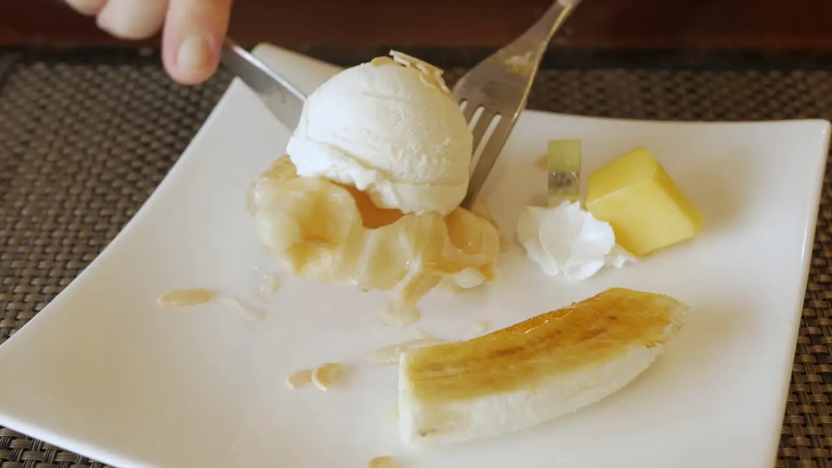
From this photo, how wide is the mango cube located at (641,203)? I need it in mm. Leave out the unit.
27
Range to the fork tine located at (487,159)? I need it in mm. Leave out the unit.
321
Report the longest visible dimension of the caramelized banana slice located at (533,368). I need it in mm. Leave out the unit.
85
Between the mango cube located at (641,203) and the caramelized banana slice located at (533,368), what's the distance? I need it in mm. Leave out the unit.
72
The caramelized banana slice located at (533,368) — how wide is it in reality? I need it in mm. Leave out the unit.
28
open gripper how much for the vanilla ice cream scoop located at (387,135)? I need it in mm. Leave out the unit.
55
The sliced almond flake located at (186,298): how long? I need it in mm. Leave out the unit.
19
